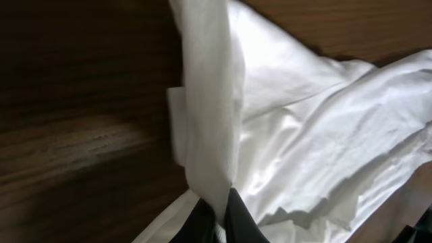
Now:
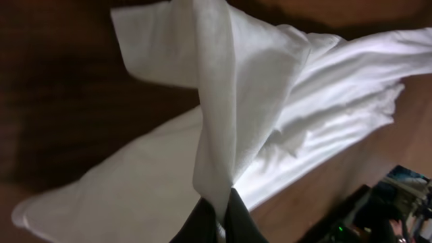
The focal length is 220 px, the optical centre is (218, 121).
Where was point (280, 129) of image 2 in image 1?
[327, 196]
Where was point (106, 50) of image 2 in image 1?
[156, 167]
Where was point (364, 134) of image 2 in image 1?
[407, 177]
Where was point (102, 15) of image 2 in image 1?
[152, 131]
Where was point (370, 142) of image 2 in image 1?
[411, 182]
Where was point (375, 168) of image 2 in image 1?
[417, 205]
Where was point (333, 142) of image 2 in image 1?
[380, 194]
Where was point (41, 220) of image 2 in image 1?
out of view
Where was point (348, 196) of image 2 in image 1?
[392, 241]
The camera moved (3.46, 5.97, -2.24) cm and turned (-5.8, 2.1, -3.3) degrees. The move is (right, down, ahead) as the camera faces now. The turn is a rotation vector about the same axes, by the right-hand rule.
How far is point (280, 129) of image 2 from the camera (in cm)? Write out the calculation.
In image 1: (327, 196)
Lens distortion: small
Without the rotation = (327, 196) rotated by (5.8, -2.1, 3.3) degrees = (310, 176)
Parallax in y = 176 - 129 = 47 px
Pixels from centre = 176 - 121 = 55 px
Depth = (focal length * move down - pixels from centre * move ahead) / parallax = (220 * 5.97 - 55 * (-2.24)) / 47 = (1313.4 - (-123.2)) / 47 = 1436.6 / 47 = 30.6 cm
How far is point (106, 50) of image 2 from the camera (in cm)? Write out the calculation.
In image 1: (156, 167)
Lens distortion: small
Without the rotation = (156, 167) rotated by (5.8, -2.1, 3.3) degrees = (146, 141)
Parallax in y = 141 - 50 = 91 px
Pixels from centre = 141 - 121 = 20 px
Depth = (focal length * move down - pixels from centre * move ahead) / parallax = (220 * 5.97 - 20 * (-2.24)) / 91 = (1313.4 - (-44.8)) / 91 = 1358.2 / 91 = 14.9 cm
